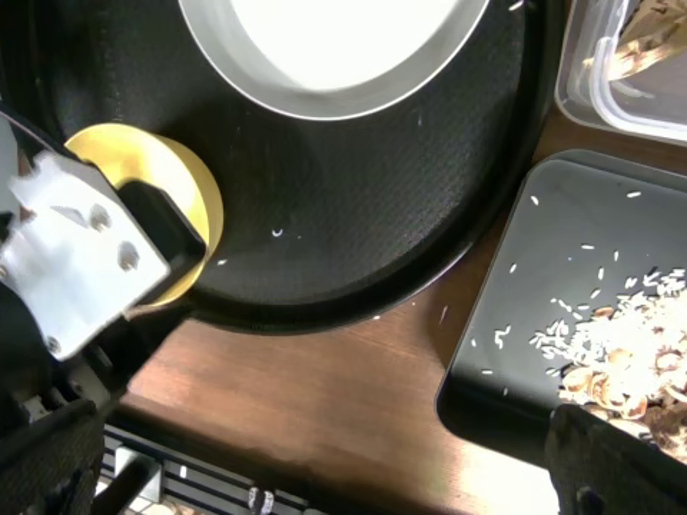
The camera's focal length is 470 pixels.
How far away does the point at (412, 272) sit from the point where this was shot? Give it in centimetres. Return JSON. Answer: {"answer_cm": 30.6}
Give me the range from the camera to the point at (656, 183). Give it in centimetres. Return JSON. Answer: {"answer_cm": 26.7}
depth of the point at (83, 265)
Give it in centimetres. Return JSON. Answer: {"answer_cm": 17.5}
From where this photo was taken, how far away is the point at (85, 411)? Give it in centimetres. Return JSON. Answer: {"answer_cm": 8.7}
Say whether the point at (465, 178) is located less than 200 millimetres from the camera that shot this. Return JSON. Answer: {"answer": false}
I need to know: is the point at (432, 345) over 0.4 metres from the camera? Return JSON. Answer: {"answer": false}
